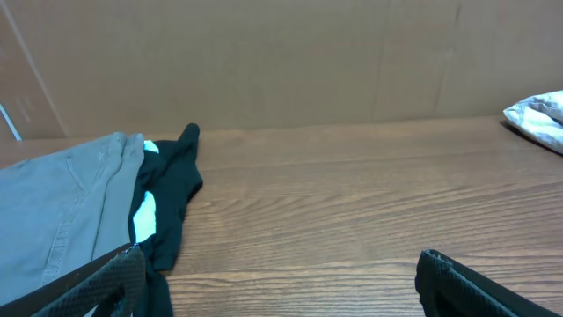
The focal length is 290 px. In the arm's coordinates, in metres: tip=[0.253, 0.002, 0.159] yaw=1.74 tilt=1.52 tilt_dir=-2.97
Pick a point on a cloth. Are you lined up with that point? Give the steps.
Cloth: pixel (65, 188)
Going straight down, the gripper lands: below the image
Gap right in the image ≈ -0.278 m
Gap up in the image ≈ 0.227 m
Image right, in the arm's axes = (cos(yaw), sin(yaw)) = (cos(1.74), sin(1.74)) = (-0.168, 0.986)
Image up, in the arm's axes = (-sin(yaw), cos(yaw)) = (-0.986, -0.168)
Move = gap right × image right + gap up × image up = -0.278 × (-0.168, 0.986) + 0.227 × (-0.986, -0.168) = (-0.177, -0.312) m
Target = tip + move = (0.253, 0.002) + (-0.177, -0.312) = (0.076, -0.310) m
Distance to move = √((-0.177)² + (-0.312)²) = 0.359 m
Lined up (within 0.02 m)? 0.359 ≥ 0.02, so no
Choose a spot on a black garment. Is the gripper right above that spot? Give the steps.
Black garment: pixel (169, 177)
Going straight down, the gripper lands: below the image
Gap right in the image ≈ -0.163 m
Gap up in the image ≈ 0.273 m
Image right, in the arm's axes = (cos(yaw), sin(yaw)) = (cos(1.74), sin(1.74)) = (-0.168, 0.986)
Image up, in the arm's axes = (-sin(yaw), cos(yaw)) = (-0.986, -0.168)
Move = gap right × image right + gap up × image up = -0.163 × (-0.168, 0.986) + 0.273 × (-0.986, -0.168) = (-0.242, -0.207) m
Target = tip + move = (0.253, 0.002) + (-0.242, -0.207) = (0.011, -0.205) m
Distance to move = √((-0.242)² + (-0.207)²) = 0.318 m
Lined up (within 0.02 m)? 0.318 ≥ 0.02, so no
